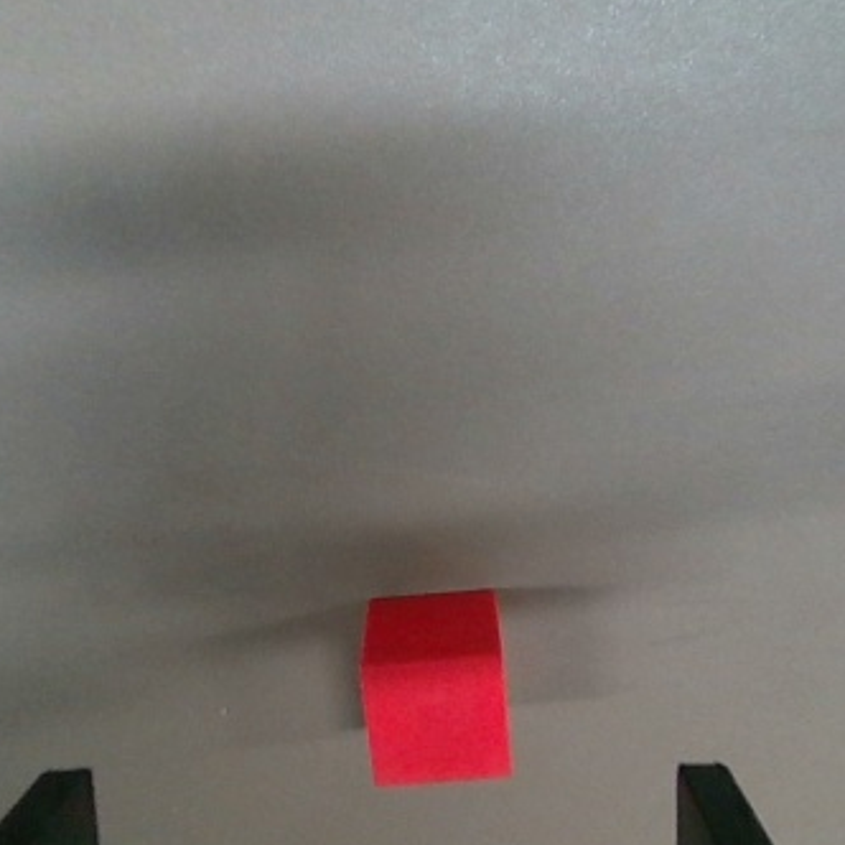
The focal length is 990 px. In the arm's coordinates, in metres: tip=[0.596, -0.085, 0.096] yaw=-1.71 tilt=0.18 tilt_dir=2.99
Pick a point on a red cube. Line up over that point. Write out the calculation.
Red cube: at (433, 650)
Where the gripper would land: (409, 532)
Offset right in the image ≈ 0.007 m
Offset up in the image ≈ -0.020 m
Image right, in the arm's axes = (cos(yaw), sin(yaw)) = (cos(-1.71), sin(-1.71)) = (-0.139, -0.990)
Image up, in the arm's axes = (-sin(yaw), cos(yaw)) = (0.990, -0.139)
Move = offset right * image right + offset up * image up = 0.007 * (-0.139, -0.990) + (-0.020) * (0.990, -0.139) = (-0.021, -0.004) m
New position = tip + move = (0.596, -0.085) + (-0.021, -0.004) = (0.575, -0.089) m
Length of the move = sqrt((-0.021)^2 + (-0.004)^2) = 0.021 m
Lined up before moving (within 0.02 m)? 0.021 >= 0.02, so no
